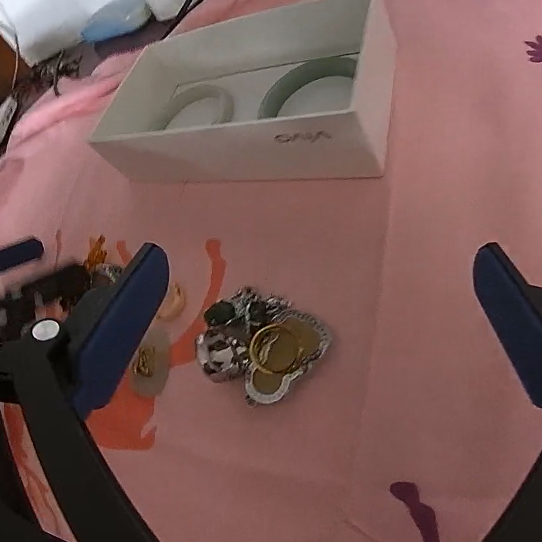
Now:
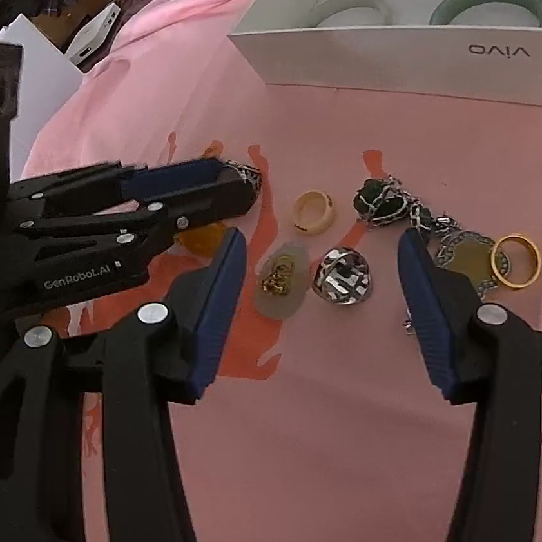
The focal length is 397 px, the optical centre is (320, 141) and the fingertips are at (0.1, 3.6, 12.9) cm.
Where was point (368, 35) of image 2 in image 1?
[198, 134]
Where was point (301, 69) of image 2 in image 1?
[152, 167]
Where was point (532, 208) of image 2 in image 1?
[350, 280]
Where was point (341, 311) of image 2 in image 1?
[200, 388]
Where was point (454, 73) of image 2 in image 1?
[275, 160]
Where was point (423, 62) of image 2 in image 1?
[243, 154]
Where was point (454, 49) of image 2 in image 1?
[267, 140]
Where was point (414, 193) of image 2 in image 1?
[247, 278]
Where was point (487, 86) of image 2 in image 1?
[308, 166]
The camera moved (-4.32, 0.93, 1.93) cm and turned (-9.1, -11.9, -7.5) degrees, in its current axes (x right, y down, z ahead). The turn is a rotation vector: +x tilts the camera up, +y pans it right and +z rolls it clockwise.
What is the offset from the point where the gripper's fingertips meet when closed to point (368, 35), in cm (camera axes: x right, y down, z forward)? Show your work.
In image 1: (198, 134)
Lens distortion: too large to triangulate
Depth ≈ 17.6 cm
Right of the camera = (x - centre x) * depth / focal length = (368 - 320) * 17.6 / 397 = 2.1 cm
Down from the camera = (y - centre y) * depth / focal length = (35 - 141) * 17.6 / 397 = -4.7 cm
Offset = (right, down, depth) - fingertips = (2.1, -4.7, 17.6) - (0.1, 3.6, 12.9) = (2.0, -8.3, 4.7) cm
Is that point where the fingertips would close? no
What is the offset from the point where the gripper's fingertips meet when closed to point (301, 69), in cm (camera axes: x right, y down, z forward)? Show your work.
In image 1: (152, 167)
Lens distortion: too large to triangulate
Depth ≈ 22.7 cm
Right of the camera = (x - centre x) * depth / focal length = (301 - 320) * 22.7 / 397 = -1.1 cm
Down from the camera = (y - centre y) * depth / focal length = (69 - 141) * 22.7 / 397 = -4.1 cm
Offset = (right, down, depth) - fingertips = (-1.1, -4.1, 22.7) - (0.1, 3.6, 12.9) = (-1.2, -7.7, 9.8) cm
Is that point where the fingertips would close? no
